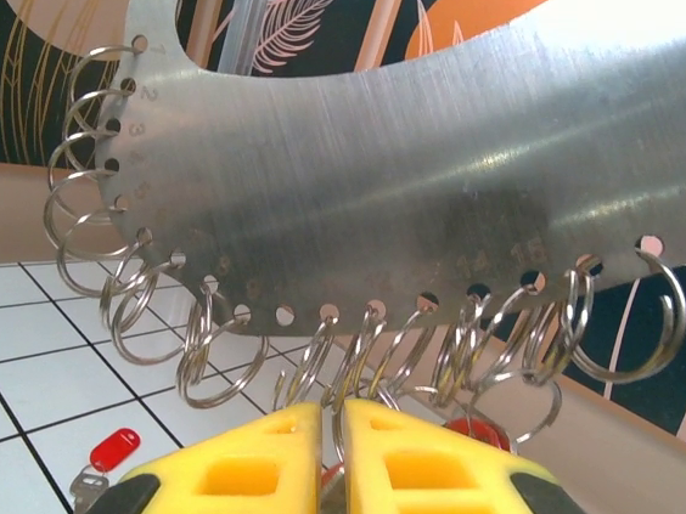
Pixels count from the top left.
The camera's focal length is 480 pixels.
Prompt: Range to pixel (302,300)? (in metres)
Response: approximately 0.100 m

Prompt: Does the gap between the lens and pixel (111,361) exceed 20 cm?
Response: yep

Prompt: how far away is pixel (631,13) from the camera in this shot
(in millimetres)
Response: approximately 79 mm

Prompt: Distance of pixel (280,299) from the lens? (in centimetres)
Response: approximately 10.1 cm

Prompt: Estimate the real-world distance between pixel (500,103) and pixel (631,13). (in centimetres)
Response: approximately 2.4 cm

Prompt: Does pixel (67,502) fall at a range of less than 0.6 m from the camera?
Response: yep

